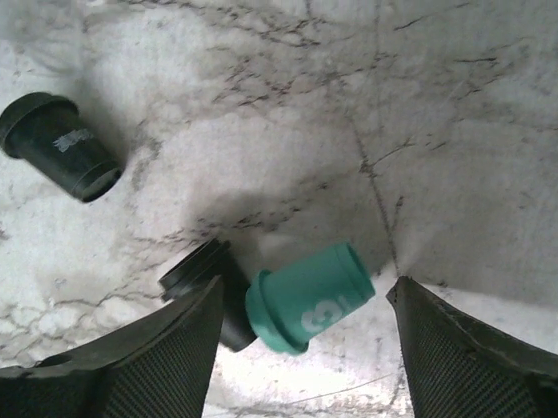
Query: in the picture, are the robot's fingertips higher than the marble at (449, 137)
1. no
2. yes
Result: 1.
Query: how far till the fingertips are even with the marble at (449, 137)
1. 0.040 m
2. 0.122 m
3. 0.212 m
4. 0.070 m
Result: 1.
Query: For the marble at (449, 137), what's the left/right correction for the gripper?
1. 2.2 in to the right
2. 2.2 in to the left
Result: 1.
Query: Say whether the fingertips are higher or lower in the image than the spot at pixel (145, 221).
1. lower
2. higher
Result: 1.
